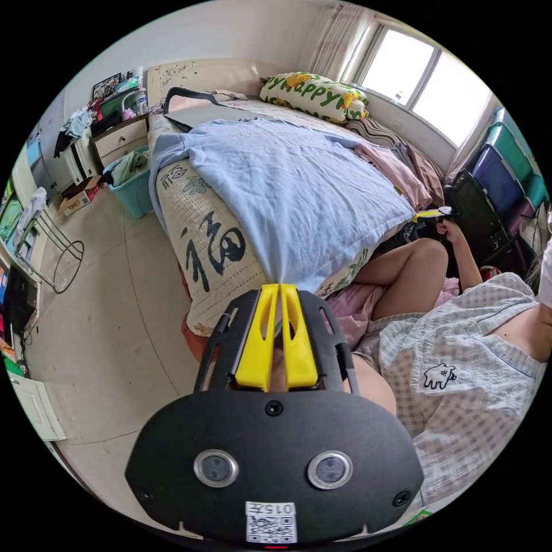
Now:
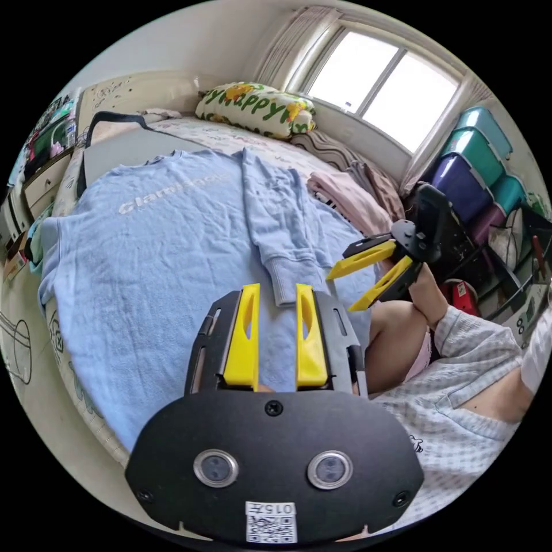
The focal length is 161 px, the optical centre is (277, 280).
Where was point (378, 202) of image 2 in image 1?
[415, 174]
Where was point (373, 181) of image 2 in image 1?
[414, 160]
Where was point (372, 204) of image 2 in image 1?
[406, 171]
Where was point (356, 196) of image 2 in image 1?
[392, 162]
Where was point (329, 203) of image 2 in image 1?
[369, 163]
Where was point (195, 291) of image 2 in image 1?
[283, 161]
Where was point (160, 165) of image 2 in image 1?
[250, 122]
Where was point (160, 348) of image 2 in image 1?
[263, 170]
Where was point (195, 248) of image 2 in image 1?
[282, 151]
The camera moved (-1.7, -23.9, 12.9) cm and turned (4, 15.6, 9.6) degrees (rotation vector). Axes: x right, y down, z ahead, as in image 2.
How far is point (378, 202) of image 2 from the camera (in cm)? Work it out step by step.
Match in image 1: (415, 174)
Lens distortion: too large to triangulate
Depth ~ 64.3 cm
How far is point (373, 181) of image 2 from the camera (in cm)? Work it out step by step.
Match in image 1: (414, 160)
Lens distortion: too large to triangulate
Depth ~ 64.3 cm
